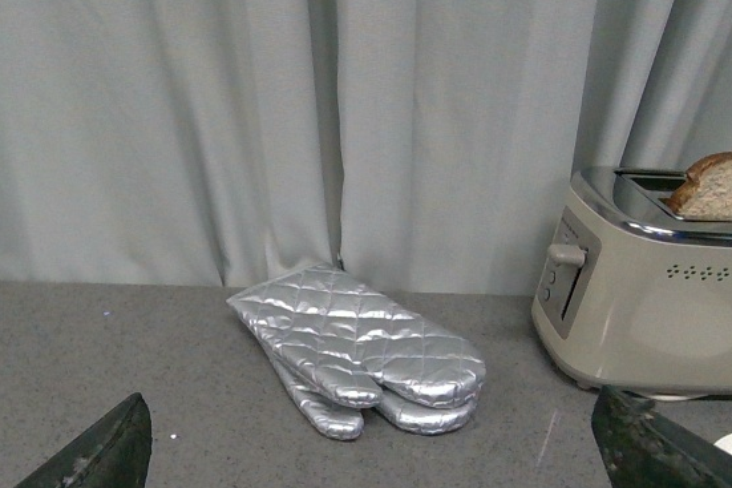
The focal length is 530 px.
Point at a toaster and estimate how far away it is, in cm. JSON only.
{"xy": [637, 306], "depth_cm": 46.6}
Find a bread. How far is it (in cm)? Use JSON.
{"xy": [710, 193], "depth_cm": 45.2}
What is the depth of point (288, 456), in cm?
45.7
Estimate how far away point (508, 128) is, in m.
0.573
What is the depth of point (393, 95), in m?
0.538
